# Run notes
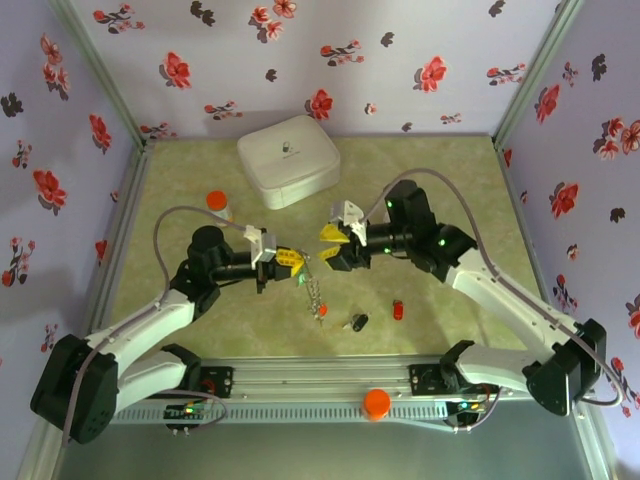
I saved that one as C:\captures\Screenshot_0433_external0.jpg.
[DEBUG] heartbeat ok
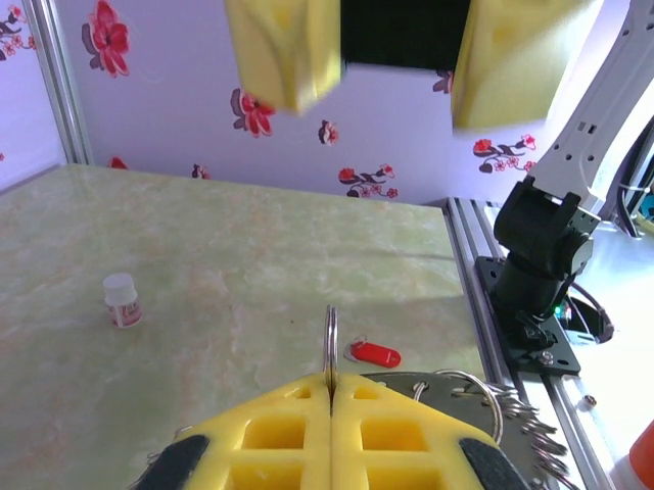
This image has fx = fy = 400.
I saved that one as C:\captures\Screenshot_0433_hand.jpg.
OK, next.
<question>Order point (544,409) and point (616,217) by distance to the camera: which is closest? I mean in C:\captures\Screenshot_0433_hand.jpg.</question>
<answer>point (544,409)</answer>
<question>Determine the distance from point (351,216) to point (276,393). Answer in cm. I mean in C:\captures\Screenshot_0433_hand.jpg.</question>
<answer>58.3</answer>
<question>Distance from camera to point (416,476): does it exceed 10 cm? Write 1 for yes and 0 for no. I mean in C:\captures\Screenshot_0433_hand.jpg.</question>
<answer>0</answer>
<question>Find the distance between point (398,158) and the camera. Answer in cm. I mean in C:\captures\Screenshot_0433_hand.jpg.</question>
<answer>73.0</answer>
